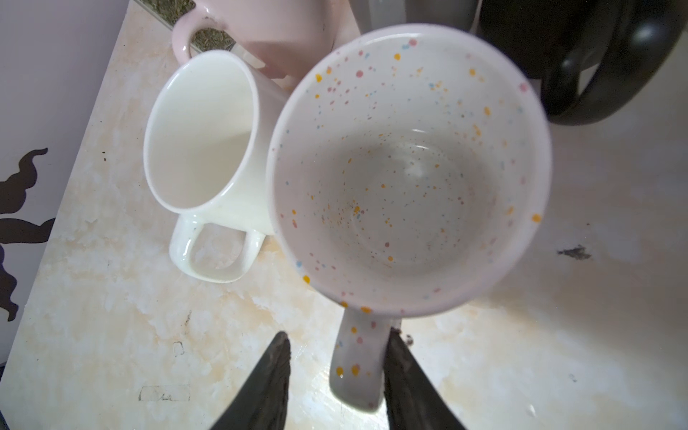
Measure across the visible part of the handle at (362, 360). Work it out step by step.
True span ≈ 1.7 cm
Endpoints: (333, 353), (382, 365)
Span in the image = √((382 - 333)² + (365 - 353)²) = 50 px
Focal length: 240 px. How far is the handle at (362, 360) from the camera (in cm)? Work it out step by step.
Distance = focal length · true span / span in the image = 240 · 1.7 / 50 = 8.2 cm
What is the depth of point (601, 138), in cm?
13.1
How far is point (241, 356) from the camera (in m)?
0.196
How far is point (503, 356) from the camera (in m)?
0.134
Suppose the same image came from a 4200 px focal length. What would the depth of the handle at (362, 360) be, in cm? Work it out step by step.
Distance = focal length · true span / span in the image = 4200 · 1.7 / 50 = 142.8 cm
